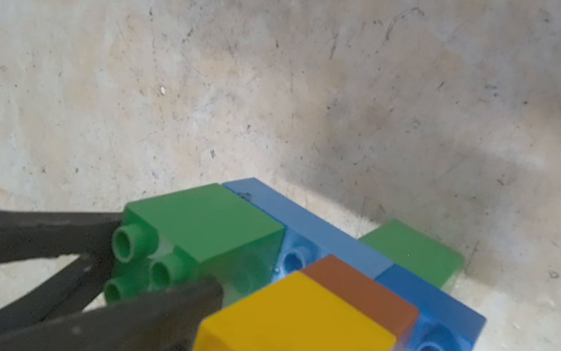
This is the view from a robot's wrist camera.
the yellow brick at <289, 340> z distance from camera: 93 millimetres
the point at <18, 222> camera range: 113 millimetres
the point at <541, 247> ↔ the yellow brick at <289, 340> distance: 120 millimetres
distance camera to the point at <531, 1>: 160 millimetres
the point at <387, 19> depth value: 190 millimetres
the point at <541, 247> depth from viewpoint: 168 millimetres
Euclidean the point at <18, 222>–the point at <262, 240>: 60 millimetres
